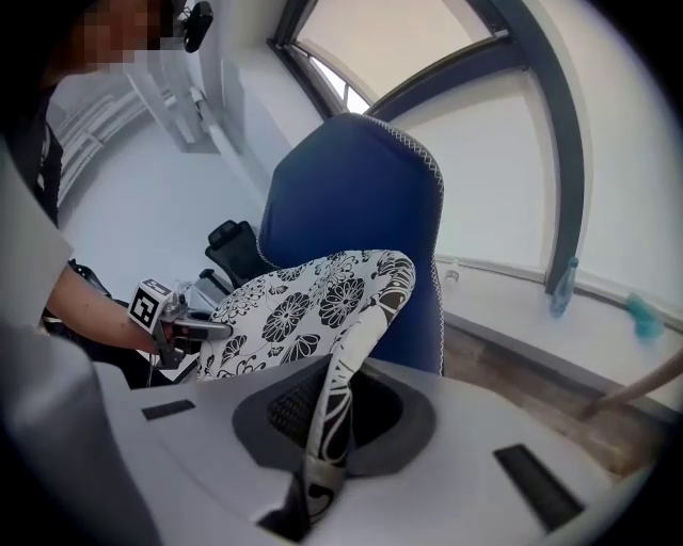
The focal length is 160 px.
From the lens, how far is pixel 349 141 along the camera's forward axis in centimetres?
23.3

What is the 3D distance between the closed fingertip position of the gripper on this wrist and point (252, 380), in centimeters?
5.6

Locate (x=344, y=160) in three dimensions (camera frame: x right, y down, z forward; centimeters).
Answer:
(0.3, -19.8, 25.0)

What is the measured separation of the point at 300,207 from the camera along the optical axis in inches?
13.25

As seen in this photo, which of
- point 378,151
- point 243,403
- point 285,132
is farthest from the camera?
point 285,132

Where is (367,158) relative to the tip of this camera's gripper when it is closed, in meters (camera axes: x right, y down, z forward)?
(0.047, -0.238, 0.121)

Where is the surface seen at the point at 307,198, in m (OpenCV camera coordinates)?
(-0.073, -0.156, 0.319)

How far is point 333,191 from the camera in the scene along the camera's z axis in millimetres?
284

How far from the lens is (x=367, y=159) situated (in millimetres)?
228

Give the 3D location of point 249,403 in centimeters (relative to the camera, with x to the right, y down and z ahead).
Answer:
(-4.0, 5.6, 5.1)

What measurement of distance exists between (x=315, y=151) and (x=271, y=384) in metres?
0.363

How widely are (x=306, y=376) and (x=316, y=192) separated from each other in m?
0.317

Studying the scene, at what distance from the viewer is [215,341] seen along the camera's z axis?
236mm

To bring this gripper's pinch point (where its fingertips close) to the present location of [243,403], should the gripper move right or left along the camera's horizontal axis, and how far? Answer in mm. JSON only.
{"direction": "left", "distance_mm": 35}

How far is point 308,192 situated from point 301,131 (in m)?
0.641

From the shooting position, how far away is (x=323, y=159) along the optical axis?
27.0 cm

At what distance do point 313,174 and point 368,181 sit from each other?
0.408ft

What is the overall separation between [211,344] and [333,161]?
40.5 centimetres

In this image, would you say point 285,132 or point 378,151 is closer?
point 378,151

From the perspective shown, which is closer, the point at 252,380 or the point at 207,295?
the point at 252,380

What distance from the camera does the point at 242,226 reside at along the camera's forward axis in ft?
4.460

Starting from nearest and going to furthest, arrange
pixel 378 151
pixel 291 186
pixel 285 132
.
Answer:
pixel 378 151
pixel 291 186
pixel 285 132

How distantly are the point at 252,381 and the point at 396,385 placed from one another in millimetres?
68

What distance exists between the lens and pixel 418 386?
0.192ft

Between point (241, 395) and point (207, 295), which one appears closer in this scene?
point (241, 395)

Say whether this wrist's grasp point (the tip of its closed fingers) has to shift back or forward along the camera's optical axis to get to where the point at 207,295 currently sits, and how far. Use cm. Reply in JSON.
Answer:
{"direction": "forward", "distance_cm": 82.1}

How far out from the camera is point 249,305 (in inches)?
10.59
